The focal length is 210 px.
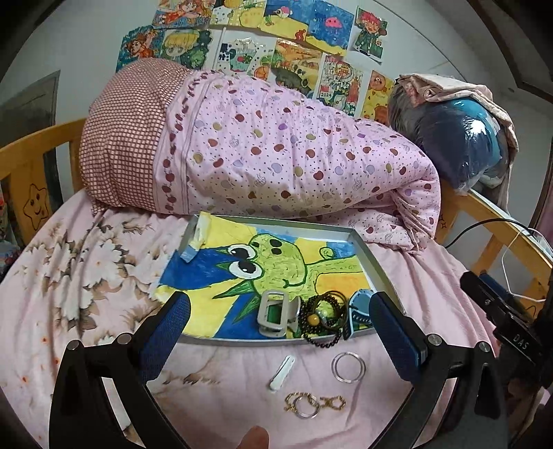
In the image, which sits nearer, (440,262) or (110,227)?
(110,227)

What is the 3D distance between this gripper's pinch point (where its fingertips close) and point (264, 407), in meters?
0.156

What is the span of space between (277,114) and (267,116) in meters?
0.023

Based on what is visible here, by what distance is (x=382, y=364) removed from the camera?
0.229m

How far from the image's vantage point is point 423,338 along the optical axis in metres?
0.061

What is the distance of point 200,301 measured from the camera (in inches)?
10.67

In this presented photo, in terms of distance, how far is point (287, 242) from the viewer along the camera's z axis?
424mm

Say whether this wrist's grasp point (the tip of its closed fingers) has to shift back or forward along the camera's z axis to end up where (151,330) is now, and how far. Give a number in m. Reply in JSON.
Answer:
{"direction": "back", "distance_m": 0.063}

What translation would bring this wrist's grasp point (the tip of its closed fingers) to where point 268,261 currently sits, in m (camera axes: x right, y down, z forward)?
(-0.016, 0.016, 0.241)

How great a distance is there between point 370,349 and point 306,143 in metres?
0.380

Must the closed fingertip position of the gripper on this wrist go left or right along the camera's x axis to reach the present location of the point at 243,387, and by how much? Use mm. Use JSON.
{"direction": "left", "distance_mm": 37}

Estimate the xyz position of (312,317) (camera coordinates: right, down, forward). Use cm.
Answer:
(4.7, 11.4, 26.7)

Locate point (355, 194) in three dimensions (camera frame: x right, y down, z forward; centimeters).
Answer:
(15.9, -7.8, 40.8)

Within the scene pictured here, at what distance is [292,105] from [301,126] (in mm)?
75

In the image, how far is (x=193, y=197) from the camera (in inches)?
14.69

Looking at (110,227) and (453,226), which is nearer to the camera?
(110,227)

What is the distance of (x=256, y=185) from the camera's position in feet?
1.220

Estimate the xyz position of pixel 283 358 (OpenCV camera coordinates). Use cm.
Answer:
(0.8, 15.4, 22.8)

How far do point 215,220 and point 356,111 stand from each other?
111.4 cm

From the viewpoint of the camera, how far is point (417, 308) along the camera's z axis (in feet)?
1.046

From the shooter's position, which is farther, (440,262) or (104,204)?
(440,262)

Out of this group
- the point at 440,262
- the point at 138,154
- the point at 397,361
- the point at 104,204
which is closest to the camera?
the point at 397,361

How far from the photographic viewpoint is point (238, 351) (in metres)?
0.223

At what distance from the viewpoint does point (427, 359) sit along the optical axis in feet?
0.172

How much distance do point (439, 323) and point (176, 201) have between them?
0.552 meters

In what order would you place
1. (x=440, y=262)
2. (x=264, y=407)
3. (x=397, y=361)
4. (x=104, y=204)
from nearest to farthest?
(x=397, y=361)
(x=264, y=407)
(x=104, y=204)
(x=440, y=262)

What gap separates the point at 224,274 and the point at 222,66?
982mm
